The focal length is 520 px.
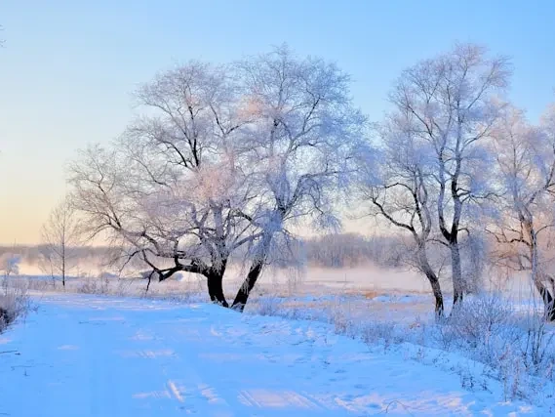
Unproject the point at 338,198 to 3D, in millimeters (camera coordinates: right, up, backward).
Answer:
(2268, 362, -19134)

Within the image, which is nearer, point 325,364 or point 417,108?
point 325,364

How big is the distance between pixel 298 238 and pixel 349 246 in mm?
12065

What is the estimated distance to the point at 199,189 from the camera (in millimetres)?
18737

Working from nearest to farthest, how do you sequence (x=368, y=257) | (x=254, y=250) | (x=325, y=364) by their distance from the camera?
1. (x=325, y=364)
2. (x=254, y=250)
3. (x=368, y=257)

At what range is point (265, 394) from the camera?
5.68m

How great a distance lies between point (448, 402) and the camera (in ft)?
17.7

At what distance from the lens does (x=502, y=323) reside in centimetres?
934

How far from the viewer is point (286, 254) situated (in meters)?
18.9

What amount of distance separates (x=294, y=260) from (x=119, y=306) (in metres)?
6.36

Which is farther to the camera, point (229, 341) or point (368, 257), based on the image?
point (368, 257)

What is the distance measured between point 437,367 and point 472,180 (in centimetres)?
1588

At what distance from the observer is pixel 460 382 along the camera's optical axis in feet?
20.0

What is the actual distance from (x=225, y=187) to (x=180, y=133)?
3.83 meters

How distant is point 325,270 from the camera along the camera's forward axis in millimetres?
56371

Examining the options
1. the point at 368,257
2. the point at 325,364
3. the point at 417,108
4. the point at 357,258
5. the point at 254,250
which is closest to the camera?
the point at 325,364

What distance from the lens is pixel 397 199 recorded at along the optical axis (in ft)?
74.9

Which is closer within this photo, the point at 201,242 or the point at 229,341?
the point at 229,341

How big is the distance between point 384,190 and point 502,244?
22.7 ft

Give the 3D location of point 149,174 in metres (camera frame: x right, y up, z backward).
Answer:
(-5.14, 1.37, -20.74)

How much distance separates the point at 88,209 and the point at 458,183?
50.9ft

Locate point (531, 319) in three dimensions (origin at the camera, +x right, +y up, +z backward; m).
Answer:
(4.15, -1.82, -8.51)

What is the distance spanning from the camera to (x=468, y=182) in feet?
70.8
